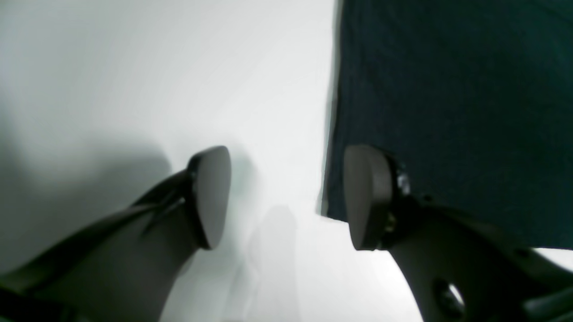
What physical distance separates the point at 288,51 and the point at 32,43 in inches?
7.50

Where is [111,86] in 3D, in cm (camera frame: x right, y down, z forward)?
(-13.1, -5.6, 17.5)

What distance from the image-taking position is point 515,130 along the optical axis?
0.20 meters

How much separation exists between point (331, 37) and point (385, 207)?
0.18 metres

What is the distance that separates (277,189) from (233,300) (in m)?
0.08

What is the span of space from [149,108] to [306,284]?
0.551 feet

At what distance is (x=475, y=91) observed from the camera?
0.21 metres

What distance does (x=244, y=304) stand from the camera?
0.530 feet

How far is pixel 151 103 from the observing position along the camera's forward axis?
17.7 cm

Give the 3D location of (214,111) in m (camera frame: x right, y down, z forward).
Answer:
(-0.058, -0.040, 0.183)

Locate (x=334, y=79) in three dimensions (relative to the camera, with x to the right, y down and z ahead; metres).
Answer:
(0.035, -0.068, 0.199)

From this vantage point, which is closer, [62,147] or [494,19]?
[62,147]

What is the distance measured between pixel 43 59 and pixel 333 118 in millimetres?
219

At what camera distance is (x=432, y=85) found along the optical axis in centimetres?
20.5

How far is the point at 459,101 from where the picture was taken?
205 millimetres

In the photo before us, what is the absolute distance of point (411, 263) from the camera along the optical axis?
7.7 centimetres

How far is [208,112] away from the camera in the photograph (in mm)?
182

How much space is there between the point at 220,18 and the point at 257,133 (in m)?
0.10

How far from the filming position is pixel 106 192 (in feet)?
0.52
